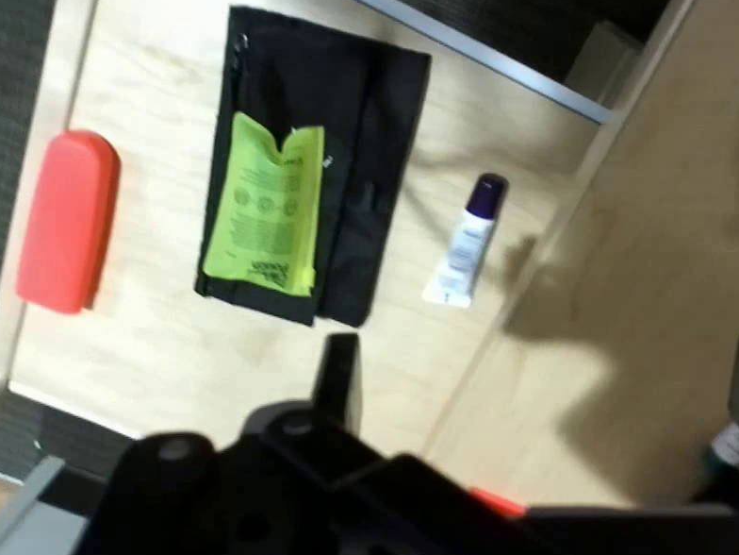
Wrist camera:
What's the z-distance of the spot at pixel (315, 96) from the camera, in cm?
36.2 cm
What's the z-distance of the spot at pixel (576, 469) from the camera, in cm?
36.2 cm
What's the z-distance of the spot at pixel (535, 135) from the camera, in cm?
36.5 cm
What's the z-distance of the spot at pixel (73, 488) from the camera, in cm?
149.8 cm
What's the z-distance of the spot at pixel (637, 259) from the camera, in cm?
30.8 cm
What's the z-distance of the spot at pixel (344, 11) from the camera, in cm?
35.8 cm
